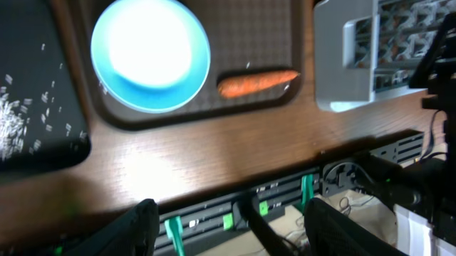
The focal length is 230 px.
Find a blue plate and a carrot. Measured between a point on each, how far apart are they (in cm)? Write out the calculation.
Blue plate: at (149, 98), depth ≈ 27.7 cm
Carrot: at (236, 86), depth ≈ 30.7 cm
Difference across the image ≈ 10.7 cm
Depth difference = 30.7 - 27.7 = 3.0 cm
Distance = sqrt(difference across the image^2 + depth difference^2) = sqrt(10.7^2 + 3.0^2) = 11.1 cm
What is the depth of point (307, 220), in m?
0.09
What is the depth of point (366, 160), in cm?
42.6
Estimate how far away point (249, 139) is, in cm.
36.9
